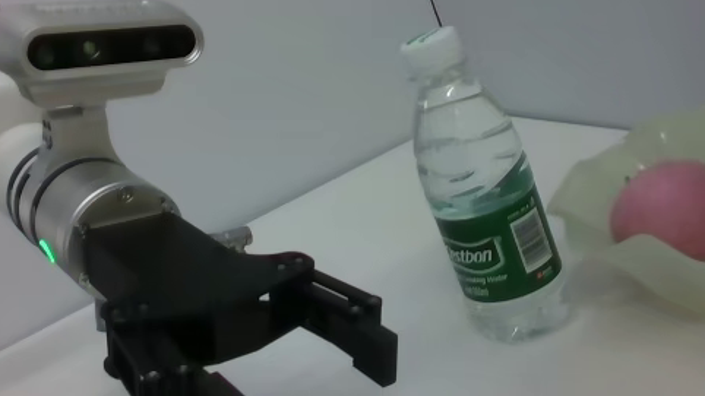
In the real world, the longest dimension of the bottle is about 18 cm.
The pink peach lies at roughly 48 cm from the camera.
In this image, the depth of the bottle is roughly 48 cm.
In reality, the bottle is 6 cm wide.
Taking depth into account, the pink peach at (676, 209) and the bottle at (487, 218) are 10 cm apart.
